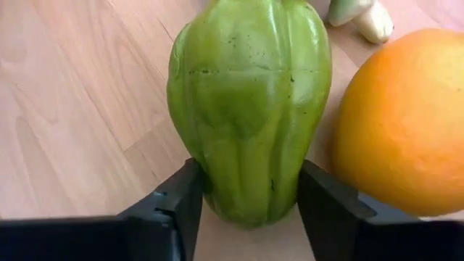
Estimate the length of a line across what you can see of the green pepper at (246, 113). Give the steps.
True size ≈ 5.9 cm
Edge pixels: (170, 113), (322, 113)
Apparent size = 322 − 170 = 152 px
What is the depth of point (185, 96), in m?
0.088
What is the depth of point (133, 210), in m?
0.063
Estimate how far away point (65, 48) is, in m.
0.162
